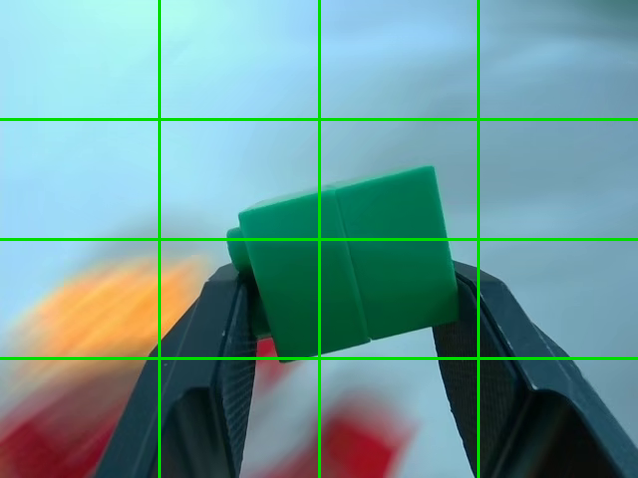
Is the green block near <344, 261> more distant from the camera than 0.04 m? yep
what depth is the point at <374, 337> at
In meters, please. 0.083 m
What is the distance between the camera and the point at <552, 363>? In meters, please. 0.061 m
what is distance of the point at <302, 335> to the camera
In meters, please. 0.082 m
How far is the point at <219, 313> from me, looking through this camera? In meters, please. 0.072 m
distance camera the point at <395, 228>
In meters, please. 0.078 m
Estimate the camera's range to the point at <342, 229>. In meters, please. 0.078 m
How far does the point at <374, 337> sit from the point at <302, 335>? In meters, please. 0.015 m
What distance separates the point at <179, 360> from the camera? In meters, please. 0.063 m
